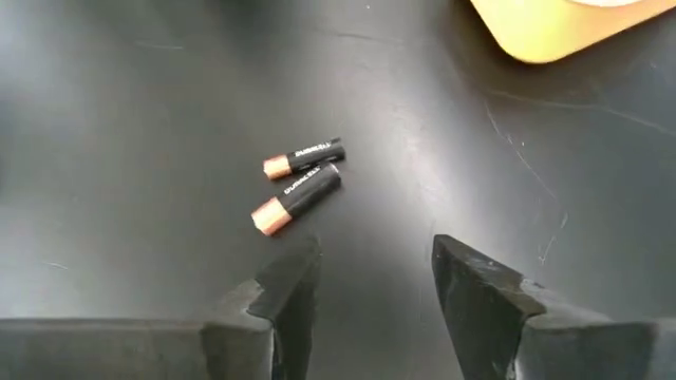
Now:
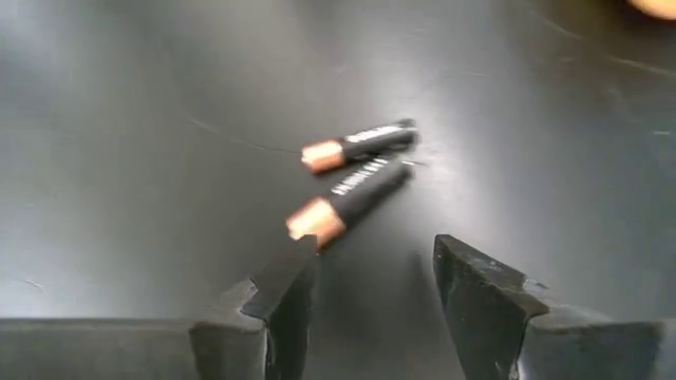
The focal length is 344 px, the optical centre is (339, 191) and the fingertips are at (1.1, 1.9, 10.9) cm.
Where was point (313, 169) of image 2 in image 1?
[271, 176]
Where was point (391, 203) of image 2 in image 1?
[328, 201]
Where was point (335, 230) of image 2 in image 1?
[285, 220]
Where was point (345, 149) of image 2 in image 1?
[293, 161]
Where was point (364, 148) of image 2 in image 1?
[307, 160]
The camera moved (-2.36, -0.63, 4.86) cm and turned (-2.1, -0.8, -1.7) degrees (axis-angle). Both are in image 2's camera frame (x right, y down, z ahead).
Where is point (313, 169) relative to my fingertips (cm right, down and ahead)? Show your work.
Same point in image 1: (271, 176)
Lens distortion: small
Without the rotation = (271, 176) rotated by (2.1, 0.8, 1.7) degrees = (276, 161)
Disparity in x = 276 - 313 = -37 px
Pixels from centre = 276 - 339 = -63 px
Depth = (focal length · move right - pixels from centre · move ahead) / disparity = (344 · (-2.36) - (-63) · 4.86) / (-37) = (-811.84 - (-306.18)) / (-37) = -505.66 / (-37) = 13.7 cm
Right of the camera = (x - centre x) · depth / focal length = (313 - 339) · 13.7 / 344 = -1.0 cm
Down from the camera = (y - centre y) · depth / focal length = (169 - 191) · 13.7 / 344 = -0.9 cm
From the fingertips = (right, down, depth) - fingertips = (-1.0, -0.9, 13.7) - (1.1, 1.9, 10.9) = (-2.1, -2.8, 2.8) cm
Would the fingertips close on that exact spot? no
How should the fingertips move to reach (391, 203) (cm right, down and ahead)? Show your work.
Same point in image 1: (328, 201)
Lens distortion: small
Without the rotation = (328, 201) rotated by (2.1, 0.8, 1.7) degrees = (333, 188)
Disparity in x = 333 - 391 = -58 px
Pixels from centre = 333 - 339 = -6 px
Depth = (focal length · move right - pixels from centre · move ahead) / disparity = (344 · (-2.36) - (-6) · 4.86) / (-58) = (-811.84 - (-29.16)) / (-58) = -782.68 / (-58) = 13.5 cm
Right of the camera = (x - centre x) · depth / focal length = (391 - 339) · 13.5 / 344 = 2.0 cm
Down from the camera = (y - centre y) · depth / focal length = (203 - 191) · 13.5 / 344 = 0.5 cm
From the fingertips = (right, down, depth) - fingertips = (2.0, 0.5, 13.5) - (1.1, 1.9, 10.9) = (0.9, -1.4, 2.6) cm
Would the fingertips close on that exact spot? no
